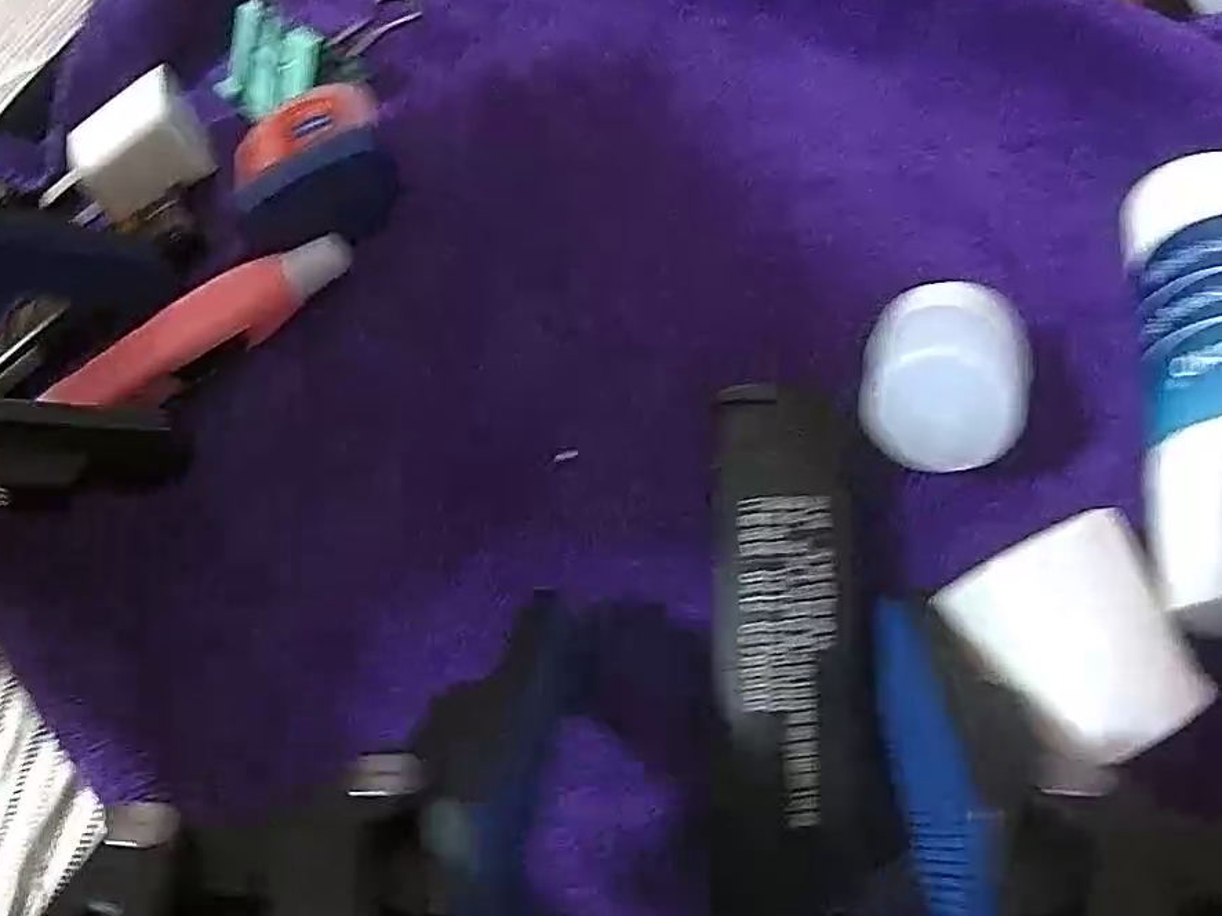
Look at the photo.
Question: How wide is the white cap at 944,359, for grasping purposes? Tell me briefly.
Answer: roughly 2.5 cm

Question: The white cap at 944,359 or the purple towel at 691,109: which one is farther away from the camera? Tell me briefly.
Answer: The purple towel is more distant.

